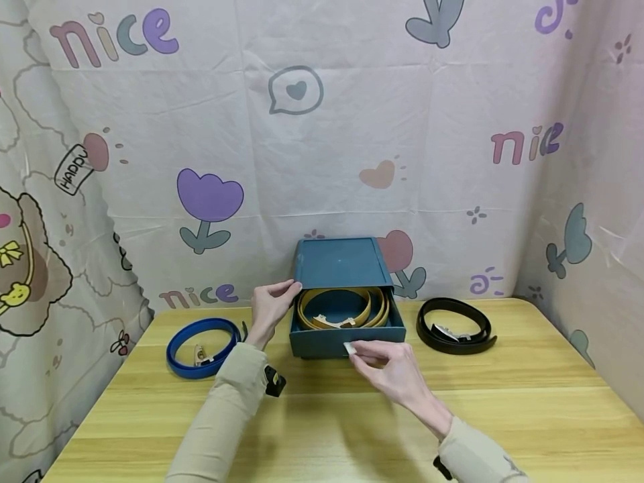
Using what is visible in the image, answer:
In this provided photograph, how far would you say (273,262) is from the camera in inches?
30.88

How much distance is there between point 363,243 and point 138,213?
51.0 centimetres

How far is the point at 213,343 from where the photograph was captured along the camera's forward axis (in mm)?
718

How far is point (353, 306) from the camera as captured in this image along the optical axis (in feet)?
2.06

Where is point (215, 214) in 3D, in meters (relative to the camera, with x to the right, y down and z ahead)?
(-0.243, -0.068, 0.703)

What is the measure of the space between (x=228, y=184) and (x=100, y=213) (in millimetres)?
289

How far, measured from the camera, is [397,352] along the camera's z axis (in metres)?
0.43

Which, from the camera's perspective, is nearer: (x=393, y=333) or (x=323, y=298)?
(x=393, y=333)

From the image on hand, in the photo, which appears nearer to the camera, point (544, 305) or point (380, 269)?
point (380, 269)

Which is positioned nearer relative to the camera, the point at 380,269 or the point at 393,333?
the point at 393,333

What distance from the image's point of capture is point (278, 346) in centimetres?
71.4

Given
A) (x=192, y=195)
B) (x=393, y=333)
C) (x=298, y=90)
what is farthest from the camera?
(x=192, y=195)

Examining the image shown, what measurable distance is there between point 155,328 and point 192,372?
0.667ft

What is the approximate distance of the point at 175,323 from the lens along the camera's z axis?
779 millimetres

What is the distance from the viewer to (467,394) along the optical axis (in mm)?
588

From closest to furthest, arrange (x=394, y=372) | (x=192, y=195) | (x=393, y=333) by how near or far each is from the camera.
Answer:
(x=394, y=372)
(x=393, y=333)
(x=192, y=195)

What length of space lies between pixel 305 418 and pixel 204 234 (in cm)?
47.8

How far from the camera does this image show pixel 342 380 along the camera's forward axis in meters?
0.64

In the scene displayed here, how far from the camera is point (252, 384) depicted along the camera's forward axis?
40.9 cm

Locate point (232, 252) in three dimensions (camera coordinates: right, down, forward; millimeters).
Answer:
(-219, 31, 761)

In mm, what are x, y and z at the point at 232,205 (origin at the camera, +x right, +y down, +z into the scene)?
(-201, -88, 693)

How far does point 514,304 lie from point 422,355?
0.33m

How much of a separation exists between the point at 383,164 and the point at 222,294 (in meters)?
0.55
